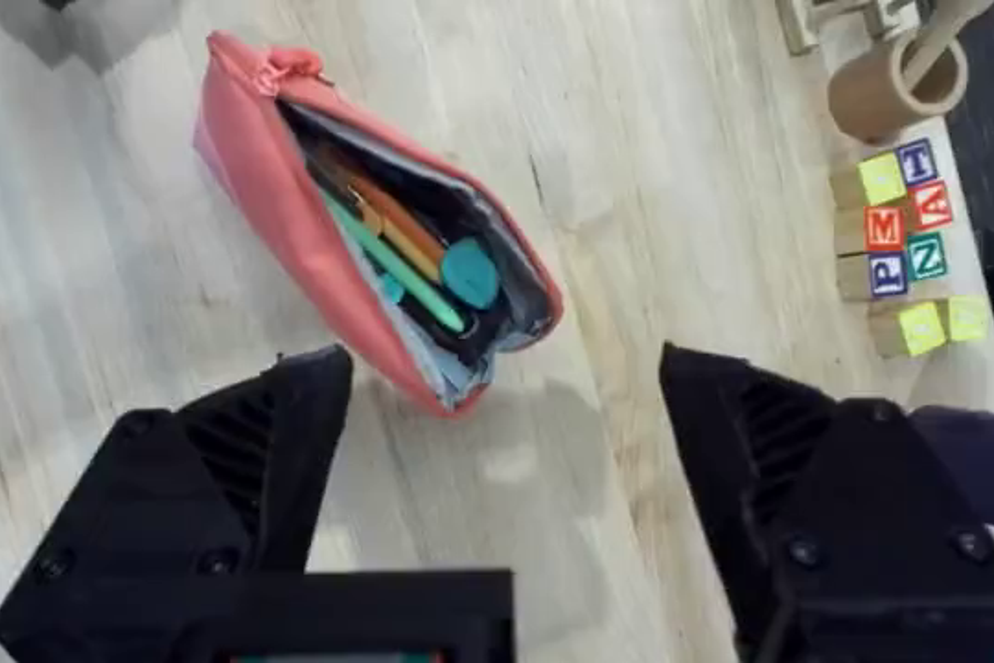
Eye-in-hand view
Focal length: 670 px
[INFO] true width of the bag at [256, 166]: 90 millimeters
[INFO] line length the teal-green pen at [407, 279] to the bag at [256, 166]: 97 millimeters
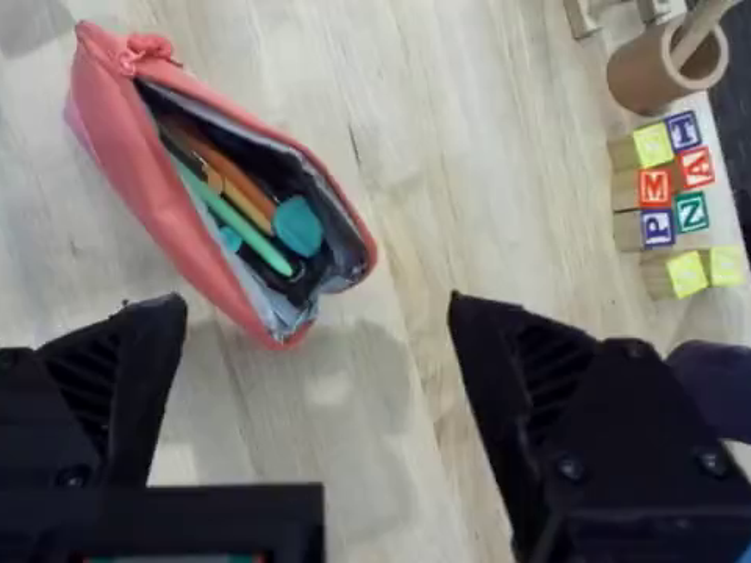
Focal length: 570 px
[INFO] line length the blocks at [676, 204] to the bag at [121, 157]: 409 millimeters
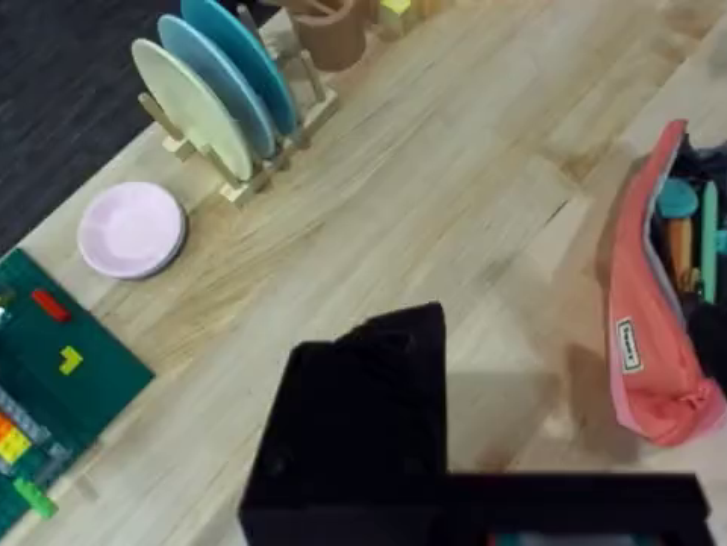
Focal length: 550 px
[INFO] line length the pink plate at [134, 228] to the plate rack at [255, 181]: 101 millimeters
